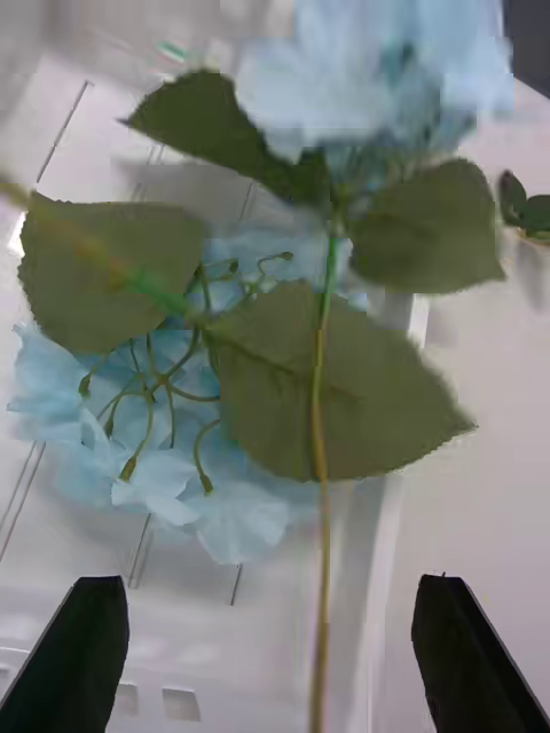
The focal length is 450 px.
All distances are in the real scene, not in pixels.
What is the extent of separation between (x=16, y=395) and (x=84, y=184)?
0.119 m

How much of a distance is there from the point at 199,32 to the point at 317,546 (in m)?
0.295

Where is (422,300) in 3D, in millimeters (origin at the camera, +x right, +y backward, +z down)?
(89, -267, -40)

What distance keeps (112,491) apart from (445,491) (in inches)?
8.05

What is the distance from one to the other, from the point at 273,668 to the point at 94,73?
1.115 ft

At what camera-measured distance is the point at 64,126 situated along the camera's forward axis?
245mm

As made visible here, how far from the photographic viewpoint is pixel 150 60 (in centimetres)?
26.4

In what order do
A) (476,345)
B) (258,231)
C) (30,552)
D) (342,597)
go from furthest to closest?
(476,345) > (258,231) > (342,597) > (30,552)

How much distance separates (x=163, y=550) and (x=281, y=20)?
0.283 m

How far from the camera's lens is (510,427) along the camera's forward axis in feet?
1.052

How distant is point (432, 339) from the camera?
1.031ft

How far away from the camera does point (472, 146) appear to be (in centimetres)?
37.7

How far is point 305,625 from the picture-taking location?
231 mm

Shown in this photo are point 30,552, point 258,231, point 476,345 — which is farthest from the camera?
point 476,345

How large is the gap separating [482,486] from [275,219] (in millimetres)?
223

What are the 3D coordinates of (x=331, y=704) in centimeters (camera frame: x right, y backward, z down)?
(2.8, -20.9, 16.0)

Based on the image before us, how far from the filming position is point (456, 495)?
292mm

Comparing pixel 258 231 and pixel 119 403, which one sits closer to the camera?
pixel 119 403

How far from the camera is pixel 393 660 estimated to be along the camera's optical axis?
253mm

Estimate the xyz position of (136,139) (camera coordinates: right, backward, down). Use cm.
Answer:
(-7.9, -26.0, -13.3)

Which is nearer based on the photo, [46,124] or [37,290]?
[37,290]

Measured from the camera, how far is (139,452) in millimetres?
215

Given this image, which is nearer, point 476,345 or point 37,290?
point 37,290
